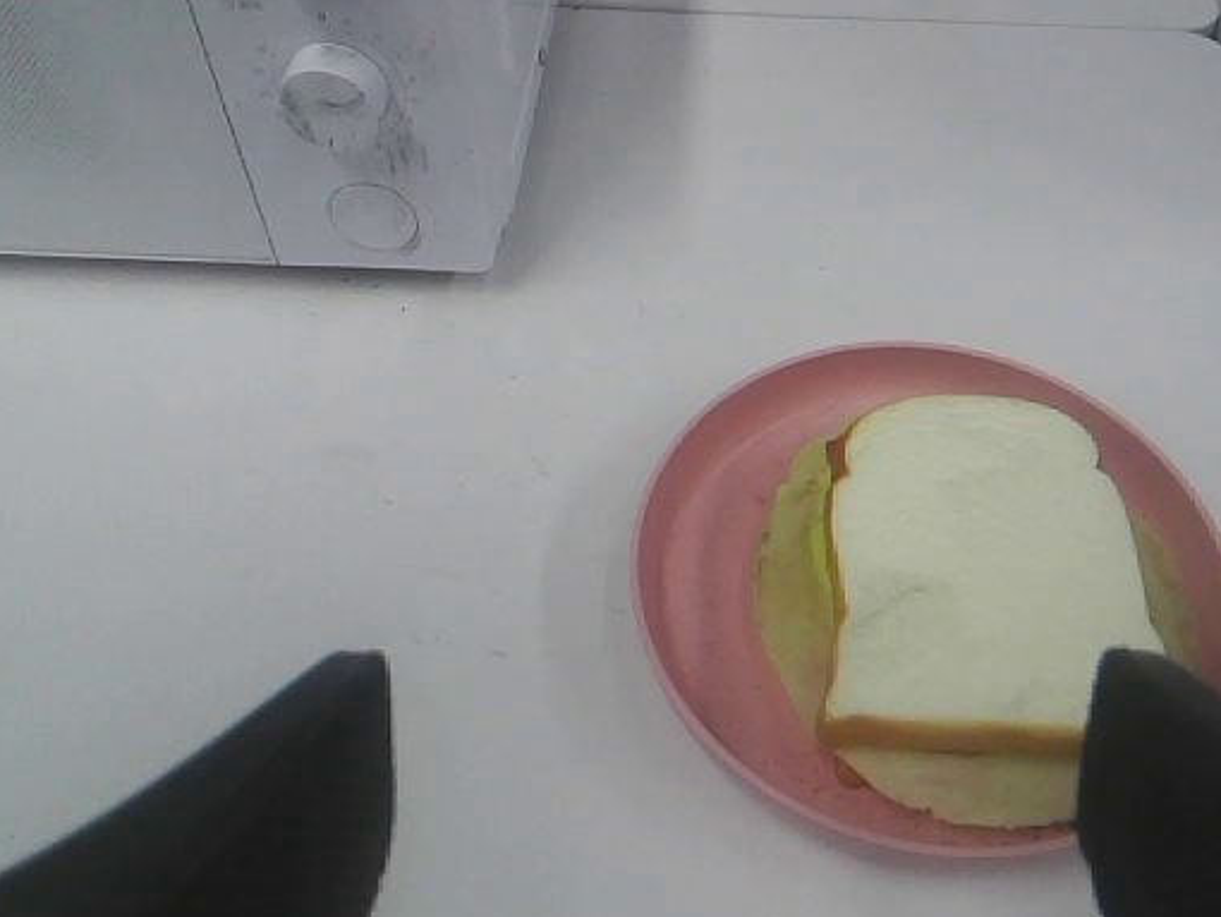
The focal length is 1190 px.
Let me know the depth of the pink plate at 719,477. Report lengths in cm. That's 46 centimetres.
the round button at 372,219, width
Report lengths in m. Around 0.04 metres, I'd say.
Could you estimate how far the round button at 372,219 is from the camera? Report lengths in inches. Depth: 20 inches.
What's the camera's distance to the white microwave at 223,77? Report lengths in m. Maybe 0.45 metres.
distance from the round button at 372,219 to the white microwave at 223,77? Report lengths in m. Estimated: 0.08 metres.
